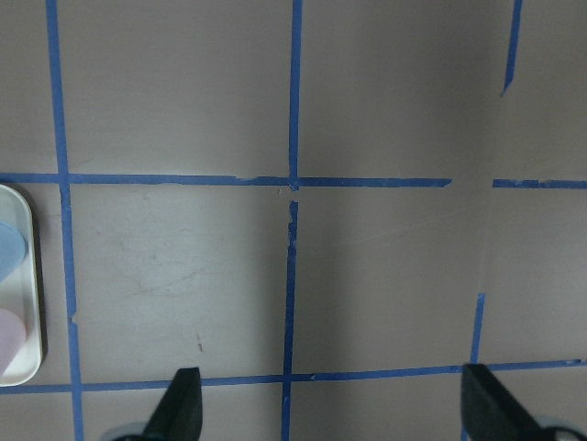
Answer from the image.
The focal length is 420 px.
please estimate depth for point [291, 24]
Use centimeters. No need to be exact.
about 43cm
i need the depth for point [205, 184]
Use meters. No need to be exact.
about 0.45m
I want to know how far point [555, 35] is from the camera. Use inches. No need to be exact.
about 19in
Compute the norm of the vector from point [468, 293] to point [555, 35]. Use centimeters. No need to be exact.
about 31cm
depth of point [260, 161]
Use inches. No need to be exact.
about 18in
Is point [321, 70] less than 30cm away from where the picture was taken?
no
